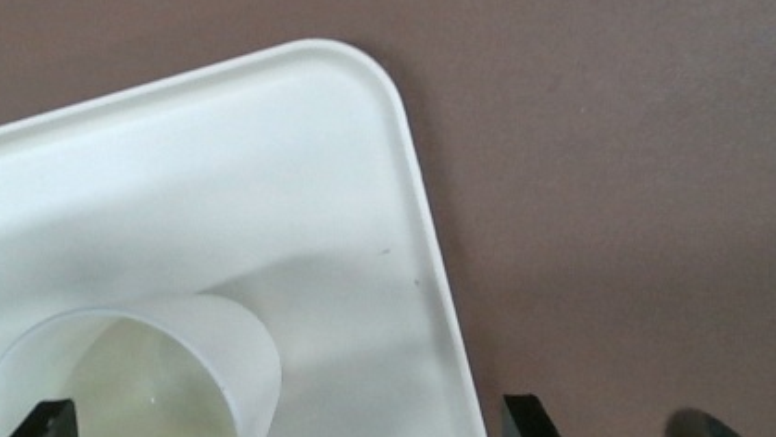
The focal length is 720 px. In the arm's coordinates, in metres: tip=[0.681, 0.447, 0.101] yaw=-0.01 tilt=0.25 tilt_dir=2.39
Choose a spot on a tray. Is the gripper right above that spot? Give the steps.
Tray: at (254, 180)
Spot straight below the gripper: (354, 326)
Gap right in the image ≈ -0.037 m
Gap up in the image ≈ 0.053 m
Image right, in the arm's axes = (cos(yaw), sin(yaw)) = (cos(-0.01), sin(-0.01)) = (1.000, -0.010)
Image up, in the arm's axes = (-sin(yaw), cos(yaw)) = (0.010, 1.000)
Move = gap right × image right + gap up × image up = -0.037 × (1.000, -0.010) + 0.053 × (0.010, 1.000) = (-0.036, 0.053) m
New position = tip + move = (0.681, 0.447) + (-0.036, 0.053) = (0.645, 0.500) m
Length of the move = √((-0.036)² + 0.053²) = 0.064 m
Lined up (within 0.02 m)? 0.064 ≥ 0.02, so no
